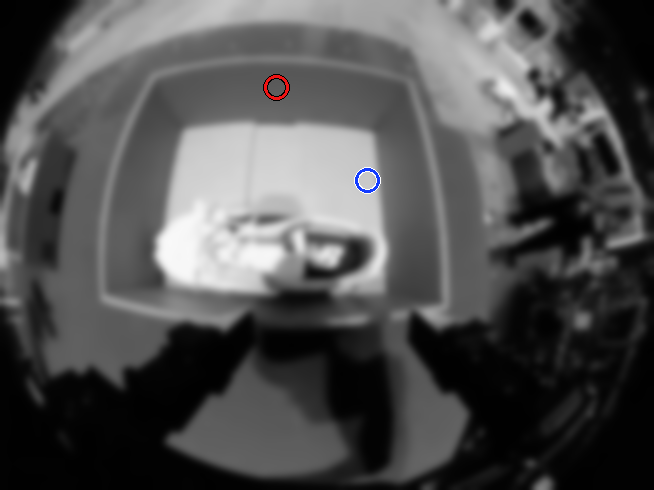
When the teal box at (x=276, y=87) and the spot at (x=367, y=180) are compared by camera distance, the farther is the spot at (x=367, y=180).
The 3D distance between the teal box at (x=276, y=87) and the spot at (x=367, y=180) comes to 20 cm.
